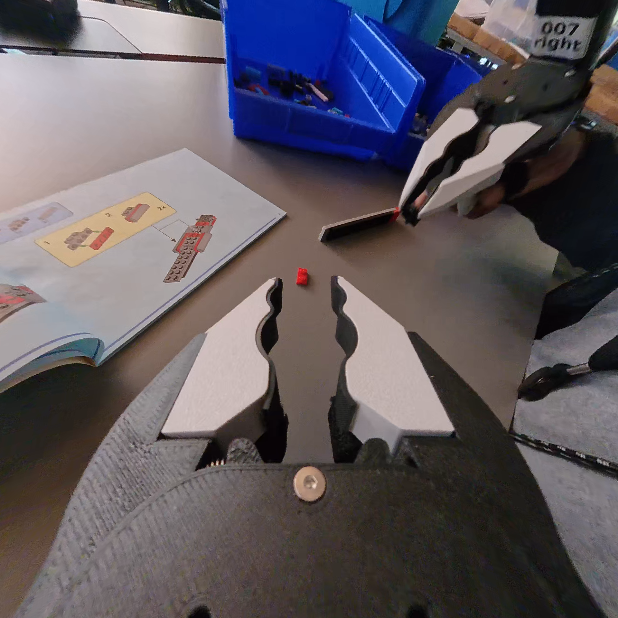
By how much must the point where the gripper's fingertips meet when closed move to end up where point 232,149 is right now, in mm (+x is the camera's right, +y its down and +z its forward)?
(-87, -166, 143)

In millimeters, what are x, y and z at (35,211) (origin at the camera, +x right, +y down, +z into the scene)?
(-190, -67, 180)

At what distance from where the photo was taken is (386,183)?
36.4cm

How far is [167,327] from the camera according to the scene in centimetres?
16.6

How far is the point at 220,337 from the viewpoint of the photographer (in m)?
0.09

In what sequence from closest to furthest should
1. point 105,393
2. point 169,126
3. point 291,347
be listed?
point 105,393 < point 291,347 < point 169,126

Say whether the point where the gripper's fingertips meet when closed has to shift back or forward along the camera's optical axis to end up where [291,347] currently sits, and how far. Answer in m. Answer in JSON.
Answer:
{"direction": "forward", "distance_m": 0.033}

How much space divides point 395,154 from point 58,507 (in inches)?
17.68

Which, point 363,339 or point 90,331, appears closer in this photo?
point 363,339

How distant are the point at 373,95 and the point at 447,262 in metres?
0.26

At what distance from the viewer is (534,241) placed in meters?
0.41

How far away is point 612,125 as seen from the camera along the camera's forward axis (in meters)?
1.04

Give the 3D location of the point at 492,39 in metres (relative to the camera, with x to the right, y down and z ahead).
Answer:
(0.789, -1.161, 1.116)

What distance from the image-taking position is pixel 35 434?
0.396 feet

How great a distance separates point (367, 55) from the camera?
38.0cm

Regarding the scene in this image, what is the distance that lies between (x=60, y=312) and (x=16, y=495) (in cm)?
8.0

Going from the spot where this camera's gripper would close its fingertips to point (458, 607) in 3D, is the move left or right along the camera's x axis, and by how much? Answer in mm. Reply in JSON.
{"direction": "right", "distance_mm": 21}

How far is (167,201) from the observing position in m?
0.22

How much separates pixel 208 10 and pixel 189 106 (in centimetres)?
248.8

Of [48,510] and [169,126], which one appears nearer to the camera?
[48,510]

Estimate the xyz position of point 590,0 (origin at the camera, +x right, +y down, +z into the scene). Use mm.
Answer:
(177, -194, 163)

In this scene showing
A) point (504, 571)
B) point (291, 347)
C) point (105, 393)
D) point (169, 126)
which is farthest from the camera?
point (169, 126)

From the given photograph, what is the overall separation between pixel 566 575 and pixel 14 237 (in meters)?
0.28

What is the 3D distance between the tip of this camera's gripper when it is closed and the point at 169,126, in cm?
27.1

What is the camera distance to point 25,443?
0.388 feet

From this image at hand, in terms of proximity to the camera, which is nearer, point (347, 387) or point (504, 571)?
point (504, 571)

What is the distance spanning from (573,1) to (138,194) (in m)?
0.33
